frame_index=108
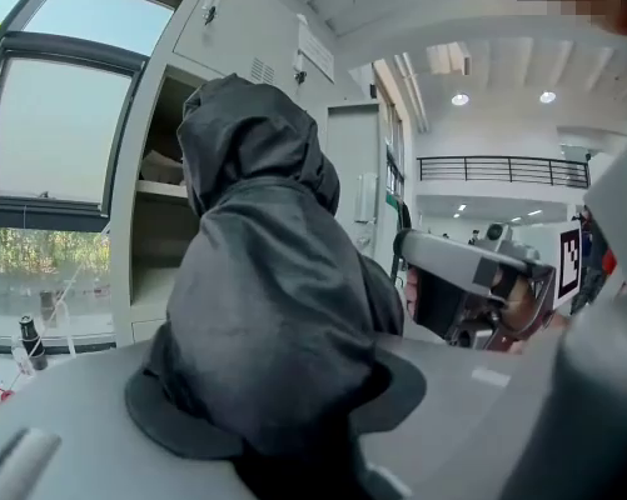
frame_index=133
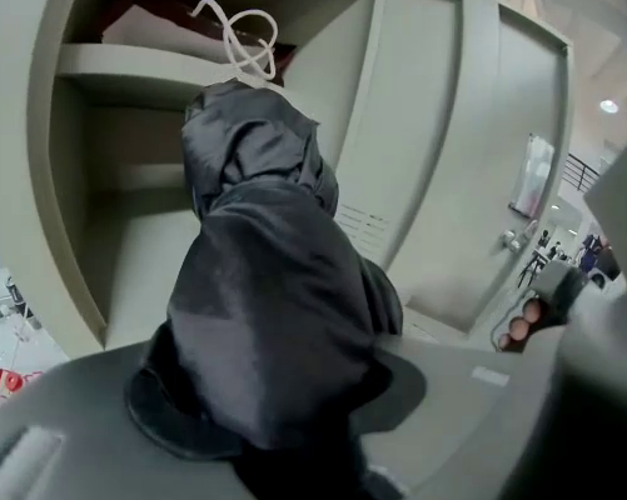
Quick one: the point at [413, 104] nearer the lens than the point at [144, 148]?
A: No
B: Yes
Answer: B
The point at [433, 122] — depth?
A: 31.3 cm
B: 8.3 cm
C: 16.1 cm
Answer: C
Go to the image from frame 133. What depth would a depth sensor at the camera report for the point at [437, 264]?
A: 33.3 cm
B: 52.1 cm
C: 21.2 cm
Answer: C
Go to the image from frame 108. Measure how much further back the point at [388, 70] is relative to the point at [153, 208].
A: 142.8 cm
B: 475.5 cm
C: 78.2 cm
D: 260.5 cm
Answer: D
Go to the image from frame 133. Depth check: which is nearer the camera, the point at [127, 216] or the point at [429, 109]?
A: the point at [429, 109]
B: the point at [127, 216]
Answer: A
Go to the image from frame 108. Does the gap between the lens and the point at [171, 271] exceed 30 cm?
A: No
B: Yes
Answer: B
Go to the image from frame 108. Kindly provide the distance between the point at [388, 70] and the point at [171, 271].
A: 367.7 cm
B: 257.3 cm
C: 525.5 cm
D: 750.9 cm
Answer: C
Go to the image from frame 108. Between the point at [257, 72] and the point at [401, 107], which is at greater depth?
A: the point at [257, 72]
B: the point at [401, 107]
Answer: B
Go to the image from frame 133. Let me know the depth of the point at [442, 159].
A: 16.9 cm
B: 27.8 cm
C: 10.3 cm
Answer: A
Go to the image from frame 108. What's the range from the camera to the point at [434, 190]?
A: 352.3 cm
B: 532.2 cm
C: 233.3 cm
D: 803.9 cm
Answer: B
